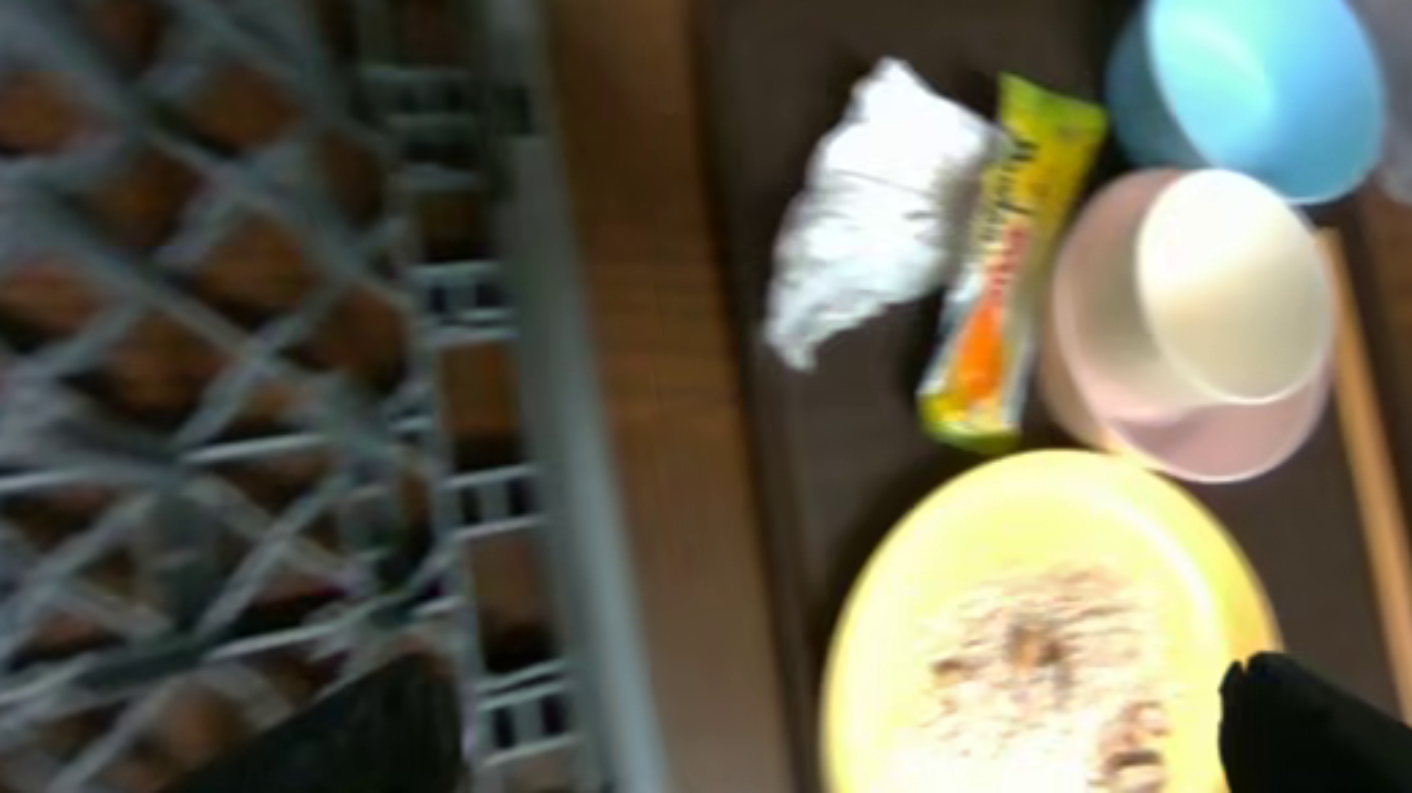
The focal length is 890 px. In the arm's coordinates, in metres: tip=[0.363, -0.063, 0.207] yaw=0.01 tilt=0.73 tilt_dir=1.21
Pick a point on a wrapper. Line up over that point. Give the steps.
Wrapper: pixel (1005, 252)
Going straight down, the gripper lands at: (629, 622)
Offset right in the picture ≈ 0.125 m
Offset up in the picture ≈ 0.134 m
Picture right, in the arm's axes = (cos(yaw), sin(yaw)) = (cos(0.01), sin(0.01)) = (1.000, 0.010)
Picture up, in the arm's axes = (-sin(yaw), cos(yaw)) = (-0.010, 1.000)
Move = offset right × picture right + offset up × picture up = 0.125 × (1.000, 0.010) + 0.134 × (-0.010, 1.000) = (0.124, 0.135) m
New position = tip + move = (0.363, -0.063) + (0.124, 0.135) = (0.487, 0.072) m
Length of the move = √(0.124² + 0.135²) = 0.183 m
Already lined up (within 0.02 m)? 0.183 ≥ 0.02, so no
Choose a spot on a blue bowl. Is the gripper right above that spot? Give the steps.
Blue bowl: pixel (1246, 64)
Going straight down, the gripper lands at: (629, 622)
Offset right in the picture ≈ 0.259 m
Offset up in the picture ≈ 0.248 m
Picture right, in the arm's axes = (cos(yaw), sin(yaw)) = (cos(0.01), sin(0.01)) = (1.000, 0.010)
Picture up, in the arm's axes = (-sin(yaw), cos(yaw)) = (-0.010, 1.000)
Move = offset right × picture right + offset up × picture up = 0.259 × (1.000, 0.010) + 0.248 × (-0.010, 1.000) = (0.257, 0.251) m
New position = tip + move = (0.363, -0.063) + (0.257, 0.251) = (0.620, 0.188) m
Length of the move = √(0.257² + 0.251²) = 0.359 m
Lined up (within 0.02 m)? 0.359 ≥ 0.02, so no
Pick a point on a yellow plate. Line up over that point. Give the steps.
Yellow plate: pixel (1049, 663)
Going straight down, the gripper lands at: (629, 622)
Offset right in the picture ≈ 0.154 m
Offset up in the picture ≈ -0.015 m
Picture right, in the arm's axes = (cos(yaw), sin(yaw)) = (cos(0.01), sin(0.01)) = (1.000, 0.010)
Picture up, in the arm's axes = (-sin(yaw), cos(yaw)) = (-0.010, 1.000)
Move = offset right × picture right + offset up × picture up = 0.154 × (1.000, 0.010) + (-0.015) × (-0.010, 1.000) = (0.154, -0.013) m
New position = tip + move = (0.363, -0.063) + (0.154, -0.013) = (0.517, -0.076) m
Length of the move = √(0.154² + (-0.013)²) = 0.155 m
Already lined up (within 0.02 m)? 0.155 ≥ 0.02, so no
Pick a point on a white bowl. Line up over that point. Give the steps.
White bowl: pixel (1238, 293)
Going straight down, the gripper lands at: (629, 622)
Offset right in the picture ≈ 0.188 m
Offset up in the picture ≈ 0.111 m
Picture right, in the arm's axes = (cos(yaw), sin(yaw)) = (cos(0.01), sin(0.01)) = (1.000, 0.010)
Picture up, in the arm's axes = (-sin(yaw), cos(yaw)) = (-0.010, 1.000)
Move = offset right × picture right + offset up × picture up = 0.188 × (1.000, 0.010) + 0.111 × (-0.010, 1.000) = (0.187, 0.113) m
New position = tip + move = (0.363, -0.063) + (0.187, 0.113) = (0.550, 0.050) m
Length of the move = √(0.187² + 0.113²) = 0.218 m
Already lined up (within 0.02 m)? 0.218 ≥ 0.02, so no
